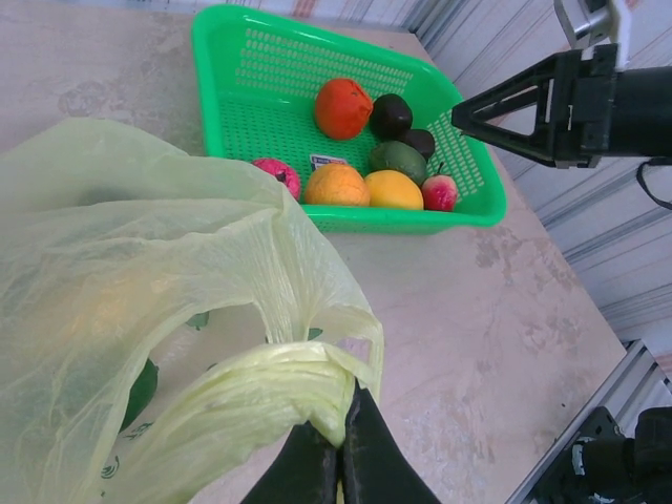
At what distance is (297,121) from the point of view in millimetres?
542

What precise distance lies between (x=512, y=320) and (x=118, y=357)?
19.99 inches

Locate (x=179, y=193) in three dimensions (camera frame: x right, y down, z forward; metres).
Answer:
(-0.117, -0.043, 0.314)

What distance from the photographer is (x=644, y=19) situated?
0.597m

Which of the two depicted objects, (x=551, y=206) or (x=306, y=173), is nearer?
(x=306, y=173)

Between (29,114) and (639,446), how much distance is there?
27.42 inches

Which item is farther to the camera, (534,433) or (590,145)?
(534,433)

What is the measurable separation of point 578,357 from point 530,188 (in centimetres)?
33.1

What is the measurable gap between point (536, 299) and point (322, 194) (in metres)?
0.393

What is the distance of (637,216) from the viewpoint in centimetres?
66.2

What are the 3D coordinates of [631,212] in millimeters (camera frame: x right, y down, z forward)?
(494, -61, 667)

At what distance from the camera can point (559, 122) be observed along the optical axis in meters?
0.257

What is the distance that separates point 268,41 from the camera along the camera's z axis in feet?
1.541

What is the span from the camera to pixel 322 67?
0.520 metres

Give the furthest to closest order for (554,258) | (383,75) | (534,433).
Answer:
(554,258) > (383,75) > (534,433)

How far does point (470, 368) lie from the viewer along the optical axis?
1.623 feet

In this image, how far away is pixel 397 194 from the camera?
483 millimetres

